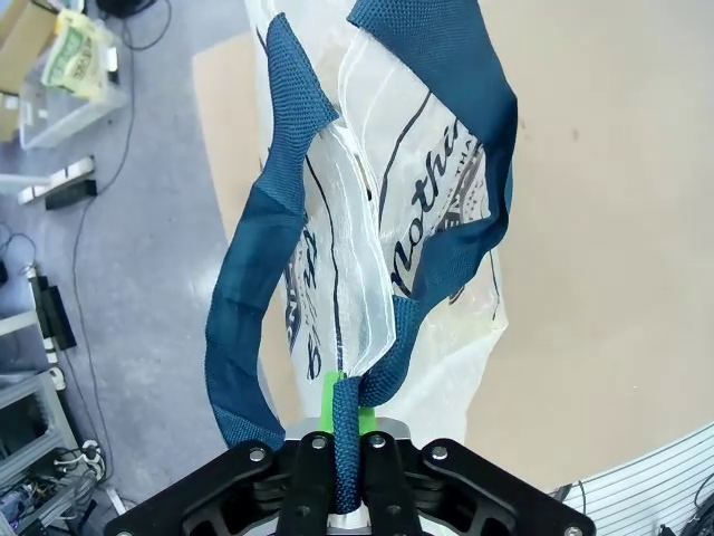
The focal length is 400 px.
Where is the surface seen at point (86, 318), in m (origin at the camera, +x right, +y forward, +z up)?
(-1.099, 1.325, -0.118)

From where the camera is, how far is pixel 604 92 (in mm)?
332

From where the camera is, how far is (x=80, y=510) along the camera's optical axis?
1396 mm

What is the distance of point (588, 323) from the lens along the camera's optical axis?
381 millimetres

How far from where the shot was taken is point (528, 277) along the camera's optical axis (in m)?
0.379

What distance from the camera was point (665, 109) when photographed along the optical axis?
324 mm

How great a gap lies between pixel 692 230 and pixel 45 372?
6.530 feet

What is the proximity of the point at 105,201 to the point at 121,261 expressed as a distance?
23.2 centimetres

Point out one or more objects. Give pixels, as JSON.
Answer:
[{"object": "bag", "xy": [446, 213]}, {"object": "strap", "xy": [348, 429]}]

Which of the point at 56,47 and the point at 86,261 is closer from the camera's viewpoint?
the point at 56,47

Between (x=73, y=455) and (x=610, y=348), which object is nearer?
(x=610, y=348)

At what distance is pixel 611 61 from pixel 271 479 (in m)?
0.467

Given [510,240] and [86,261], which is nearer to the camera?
[510,240]

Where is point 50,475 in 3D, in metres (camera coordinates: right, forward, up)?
(-1.409, 1.268, -0.835)

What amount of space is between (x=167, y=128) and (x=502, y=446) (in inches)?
52.11

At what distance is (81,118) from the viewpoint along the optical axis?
112.7 centimetres

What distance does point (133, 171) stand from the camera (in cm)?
120.5

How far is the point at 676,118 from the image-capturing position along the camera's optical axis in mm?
323
